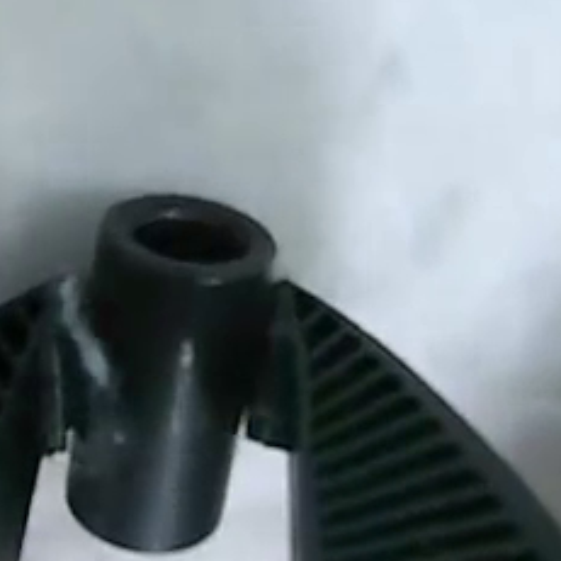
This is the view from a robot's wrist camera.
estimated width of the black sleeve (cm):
1.9
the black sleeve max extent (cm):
3.6
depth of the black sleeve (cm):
10.3
